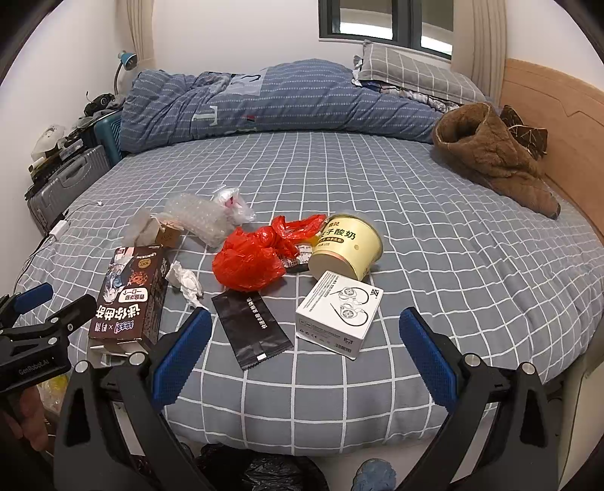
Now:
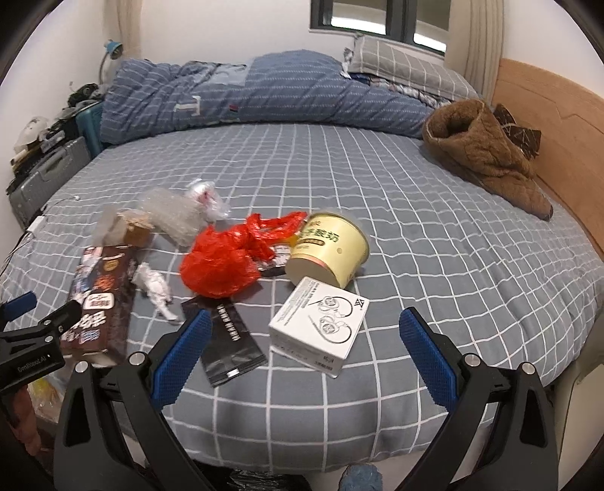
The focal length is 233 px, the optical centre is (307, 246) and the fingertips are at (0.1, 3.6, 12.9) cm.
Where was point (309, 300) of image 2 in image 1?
[330, 290]
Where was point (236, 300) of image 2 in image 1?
[263, 293]
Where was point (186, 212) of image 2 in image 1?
[214, 216]
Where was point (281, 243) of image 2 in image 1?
[303, 242]
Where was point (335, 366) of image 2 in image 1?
[354, 348]
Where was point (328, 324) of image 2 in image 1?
[347, 310]
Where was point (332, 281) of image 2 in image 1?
[351, 274]
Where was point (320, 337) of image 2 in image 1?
[340, 321]
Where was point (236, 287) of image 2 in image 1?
[264, 282]
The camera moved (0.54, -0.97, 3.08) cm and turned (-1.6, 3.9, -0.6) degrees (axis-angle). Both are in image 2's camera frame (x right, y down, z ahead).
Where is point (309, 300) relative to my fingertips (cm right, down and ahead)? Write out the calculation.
Same point in image 1: (330, 290)
Lens distortion: small
Corrected for the turn = (330, 290) rotated by (1.6, -3.9, 0.6) degrees = (314, 283)
Shift in y = 283 - 300 = -17 px
Pixels from centre = 283 - 246 = 37 px
Depth = (focal length * move down - pixels from centre * move ahead) / shift = (233 * (-0.97) - 37 * 3.08) / (-17) = (-226.01 - 113.96) / (-17) = -339.97 / (-17) = 20.0 cm
Right of the camera = (x - centre x) * depth / focal length = (309 - 307) * 20.0 / 233 = 0.2 cm
Down from the camera = (y - centre y) * depth / focal length = (300 - 246) * 20.0 / 233 = 4.6 cm
Offset = (right, down, depth) - fingertips = (0.2, 4.6, 20.0) - (0.1, 3.6, 12.9) = (0.1, 1.0, 7.1) cm
Between the fingers? no
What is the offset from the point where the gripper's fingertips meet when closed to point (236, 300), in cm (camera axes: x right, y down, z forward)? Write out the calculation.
Same point in image 1: (263, 293)
Lens distortion: small
Corrected for the turn = (263, 293) rotated by (1.6, -3.9, 0.6) degrees = (246, 286)
Shift in y = 286 - 300 = -14 px
Pixels from centre = 286 - 246 = 40 px
Depth = (focal length * move down - pixels from centre * move ahead) / shift = (233 * (-0.97) - 40 * 3.08) / (-14) = (-226.01 - 123.2) / (-14) = -349.21 / (-14) = 24.9 cm
Right of the camera: about -8.0 cm
Down from the camera: about 6.0 cm
Offset = (right, down, depth) - fingertips = (-8.0, 6.0, 24.9) - (0.1, 3.6, 12.9) = (-8.1, 2.4, 12.0) cm
Between the fingers? no
